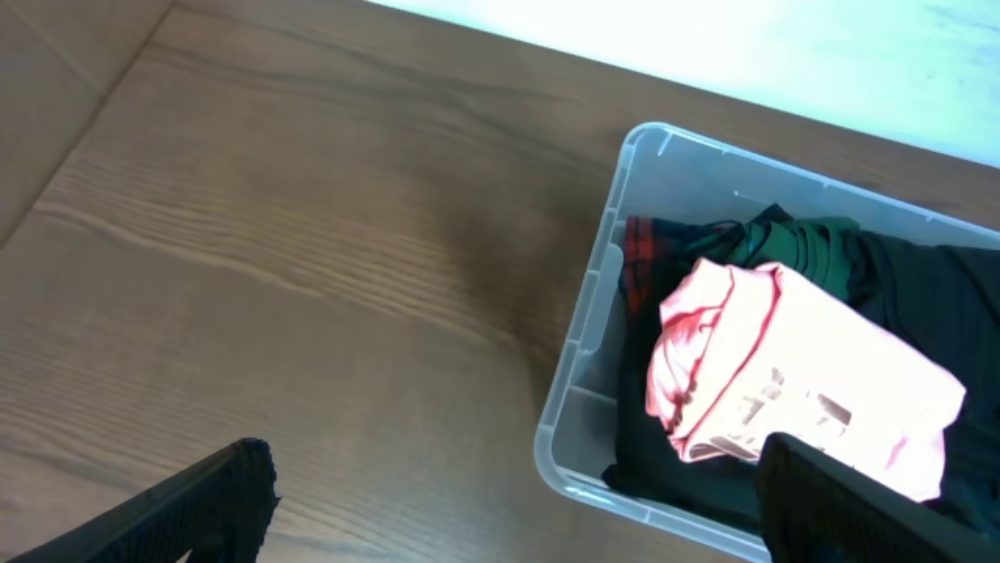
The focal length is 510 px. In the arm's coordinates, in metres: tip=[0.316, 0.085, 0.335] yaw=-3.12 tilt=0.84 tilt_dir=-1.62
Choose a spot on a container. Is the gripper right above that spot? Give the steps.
Container: at (582, 352)
Where the gripper would land: (464, 478)
Offset right in the picture ~ 0.076 m
Offset up in the picture ~ 0.081 m
Picture right, in the arm's axes = (cos(yaw), sin(yaw)) = (cos(-3.12), sin(-3.12)) = (-1.000, -0.022)
Picture up, in the arm's axes = (-sin(yaw), cos(yaw)) = (0.022, -1.000)
Move = offset right * picture right + offset up * picture up = 0.076 * (-1.000, -0.022) + 0.081 * (0.022, -1.000) = (-0.074, -0.083) m
New position = tip + move = (0.316, 0.085) + (-0.074, -0.083) = (0.242, 0.002) m
Length of the move = sqrt((-0.074)**2 + (-0.083)**2) = 0.111 m
Lined up (within 0.02 m)? 0.111 >= 0.02, so no
